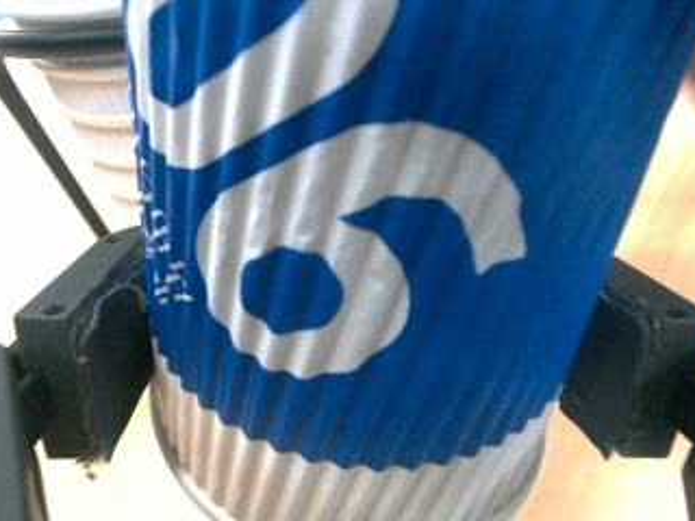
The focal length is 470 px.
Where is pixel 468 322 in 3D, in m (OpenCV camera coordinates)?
(0.014, 0.007, 0.057)

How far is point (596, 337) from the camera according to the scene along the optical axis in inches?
3.22

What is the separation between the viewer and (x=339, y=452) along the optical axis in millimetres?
65

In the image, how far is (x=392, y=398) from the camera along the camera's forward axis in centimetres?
6.1

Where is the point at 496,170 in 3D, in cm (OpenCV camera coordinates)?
(1.5, -0.9, 4.9)

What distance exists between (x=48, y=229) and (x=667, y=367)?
28.3 centimetres

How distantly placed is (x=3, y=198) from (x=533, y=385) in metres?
0.318

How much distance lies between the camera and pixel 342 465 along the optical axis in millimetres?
66

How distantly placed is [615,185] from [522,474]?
0.049 metres

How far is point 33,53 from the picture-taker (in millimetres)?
114

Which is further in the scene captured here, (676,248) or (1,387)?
(676,248)

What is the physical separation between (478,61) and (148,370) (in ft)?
0.243

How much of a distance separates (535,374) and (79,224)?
0.260 meters

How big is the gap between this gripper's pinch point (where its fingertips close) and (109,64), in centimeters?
7.7

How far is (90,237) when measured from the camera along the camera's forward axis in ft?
0.808

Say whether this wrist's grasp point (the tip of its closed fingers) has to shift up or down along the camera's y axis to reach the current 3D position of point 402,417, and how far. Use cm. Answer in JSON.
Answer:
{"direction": "down", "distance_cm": 2.5}

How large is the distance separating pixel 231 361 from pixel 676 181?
272 millimetres

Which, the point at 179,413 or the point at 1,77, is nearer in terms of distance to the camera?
the point at 179,413

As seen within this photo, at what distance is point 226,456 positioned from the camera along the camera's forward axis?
69 mm

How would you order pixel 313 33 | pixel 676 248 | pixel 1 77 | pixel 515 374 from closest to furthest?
1. pixel 313 33
2. pixel 515 374
3. pixel 1 77
4. pixel 676 248

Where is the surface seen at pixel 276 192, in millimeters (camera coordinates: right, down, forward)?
(-8, -7, 51)

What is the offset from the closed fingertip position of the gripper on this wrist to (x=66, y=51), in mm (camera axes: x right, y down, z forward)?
(-66, -48, 4)

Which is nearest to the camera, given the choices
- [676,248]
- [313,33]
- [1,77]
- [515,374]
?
[313,33]

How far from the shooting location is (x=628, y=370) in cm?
7.6

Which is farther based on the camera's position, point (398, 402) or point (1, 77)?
point (1, 77)

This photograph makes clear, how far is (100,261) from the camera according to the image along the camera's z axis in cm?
7.9

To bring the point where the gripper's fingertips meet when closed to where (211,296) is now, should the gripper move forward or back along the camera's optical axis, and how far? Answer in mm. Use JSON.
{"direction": "back", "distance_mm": 49}
